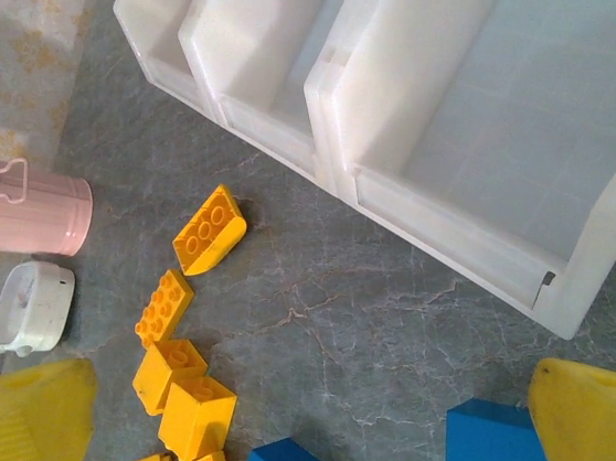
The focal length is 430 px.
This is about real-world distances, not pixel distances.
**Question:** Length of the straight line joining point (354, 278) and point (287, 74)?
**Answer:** The distance is about 15.5 cm.

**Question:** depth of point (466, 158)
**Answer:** That's 21.5 cm.

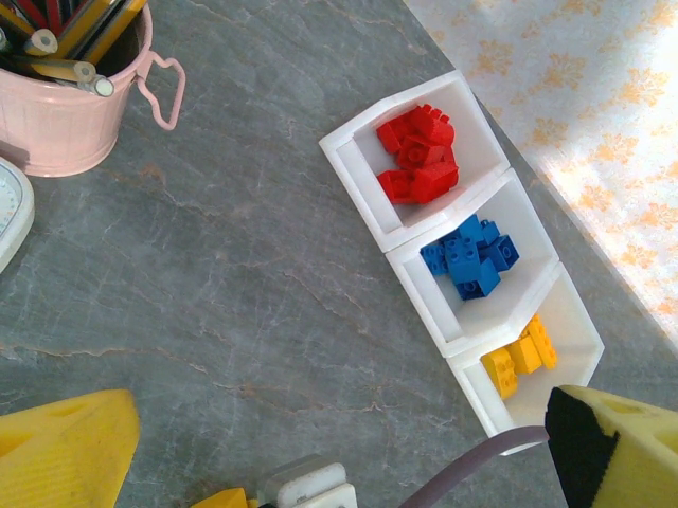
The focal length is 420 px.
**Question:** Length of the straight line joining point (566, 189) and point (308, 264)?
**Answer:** The distance is about 51.7 cm.

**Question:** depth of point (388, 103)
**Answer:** That's 36.7 cm.

